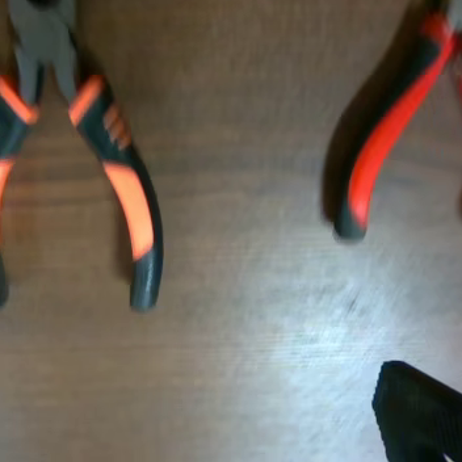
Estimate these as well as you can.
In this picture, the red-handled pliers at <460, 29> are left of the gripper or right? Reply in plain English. Right for the red-handled pliers at <460, 29>.
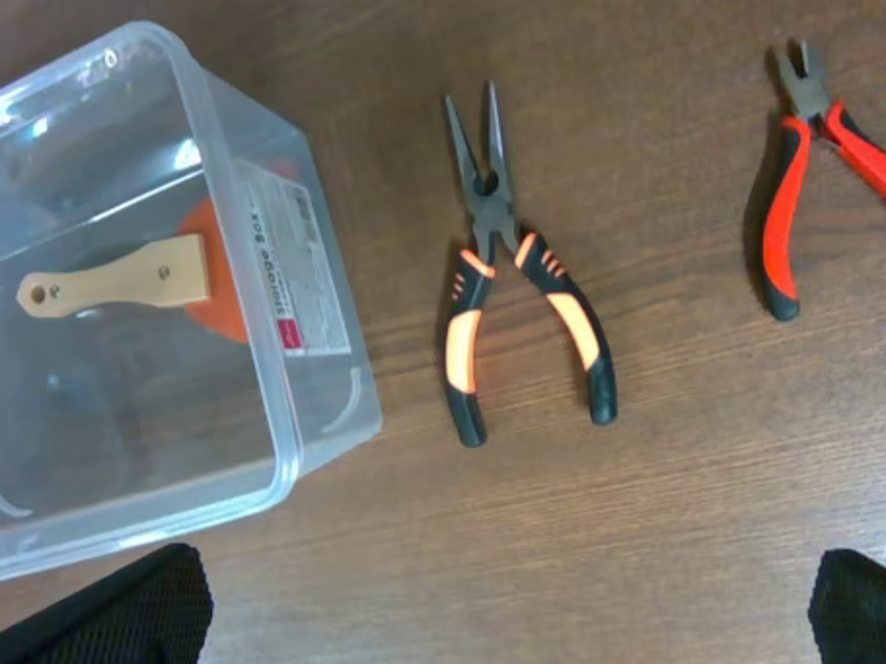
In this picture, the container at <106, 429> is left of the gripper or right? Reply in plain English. Left for the container.
